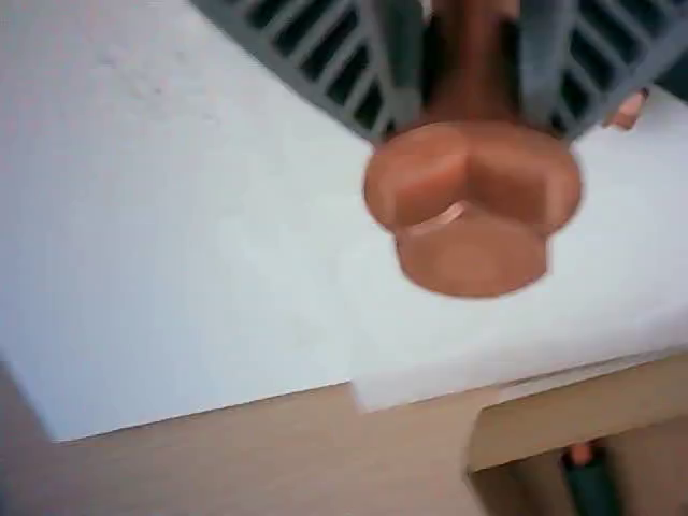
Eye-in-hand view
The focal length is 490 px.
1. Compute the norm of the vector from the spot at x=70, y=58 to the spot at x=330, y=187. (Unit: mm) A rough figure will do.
roughly 216 millimeters
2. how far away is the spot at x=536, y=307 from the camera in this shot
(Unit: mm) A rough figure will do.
roughly 394 millimeters
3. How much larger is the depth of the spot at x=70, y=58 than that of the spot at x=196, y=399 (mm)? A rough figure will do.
roughly 48 millimeters
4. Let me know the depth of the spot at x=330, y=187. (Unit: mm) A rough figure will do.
roughly 385 millimeters
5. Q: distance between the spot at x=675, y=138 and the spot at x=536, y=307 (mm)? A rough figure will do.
roughly 153 millimeters
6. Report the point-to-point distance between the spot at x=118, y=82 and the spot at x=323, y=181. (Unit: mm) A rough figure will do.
roughly 170 millimeters
